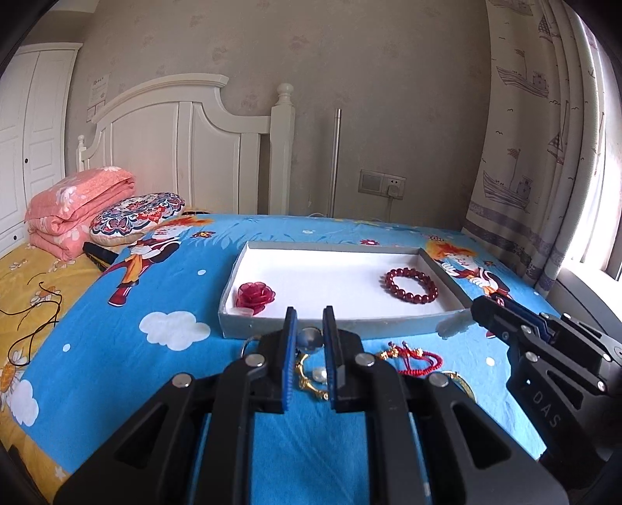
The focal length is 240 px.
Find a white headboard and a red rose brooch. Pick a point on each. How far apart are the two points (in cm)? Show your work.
White headboard: pixel (169, 130), depth ~ 83.2 cm
Red rose brooch: pixel (253, 295), depth ~ 25.4 cm
Gap in the image plane ~ 82.8 cm
Depth gap = 83.2 - 25.4 = 57.8 cm
Distance = sqrt(gap in the image plane**2 + depth gap**2) = sqrt(82.8**2 + 57.8**2) = 101.0 cm
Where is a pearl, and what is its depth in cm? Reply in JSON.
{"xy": [318, 374], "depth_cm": 18.5}
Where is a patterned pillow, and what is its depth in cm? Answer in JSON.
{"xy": [121, 223], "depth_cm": 55.8}
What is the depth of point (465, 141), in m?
0.714
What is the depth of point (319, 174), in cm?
87.8
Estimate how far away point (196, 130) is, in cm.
82.1
